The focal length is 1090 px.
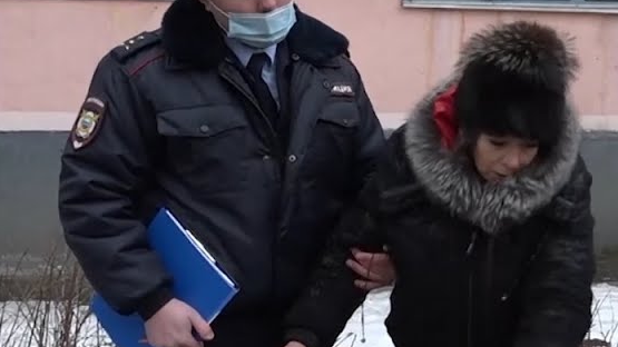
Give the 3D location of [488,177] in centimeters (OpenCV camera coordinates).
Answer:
(34, 1, 209)

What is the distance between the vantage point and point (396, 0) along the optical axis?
7.86 meters

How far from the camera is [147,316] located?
7.19 feet

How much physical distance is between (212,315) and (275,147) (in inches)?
14.9

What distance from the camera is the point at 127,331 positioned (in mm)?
2343

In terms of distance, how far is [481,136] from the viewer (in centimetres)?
207

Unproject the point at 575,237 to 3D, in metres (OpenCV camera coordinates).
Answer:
(0.52, 0.13, 2.09)

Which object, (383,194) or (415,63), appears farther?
(415,63)

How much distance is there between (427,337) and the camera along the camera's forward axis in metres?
2.27

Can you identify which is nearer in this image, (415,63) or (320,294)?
(320,294)

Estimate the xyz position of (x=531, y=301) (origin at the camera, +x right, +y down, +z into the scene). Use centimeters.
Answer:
(43, 25, 208)

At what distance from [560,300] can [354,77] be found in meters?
0.72

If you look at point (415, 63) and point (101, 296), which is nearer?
point (101, 296)

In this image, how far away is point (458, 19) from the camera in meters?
7.94

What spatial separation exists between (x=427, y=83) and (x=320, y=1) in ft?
3.12

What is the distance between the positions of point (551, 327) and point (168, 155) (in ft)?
2.81

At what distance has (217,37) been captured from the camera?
2316 millimetres

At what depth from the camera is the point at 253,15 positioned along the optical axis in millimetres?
2267

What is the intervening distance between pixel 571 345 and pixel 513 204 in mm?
289

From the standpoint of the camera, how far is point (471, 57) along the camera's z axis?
2.07 metres

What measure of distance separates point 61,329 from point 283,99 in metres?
1.52
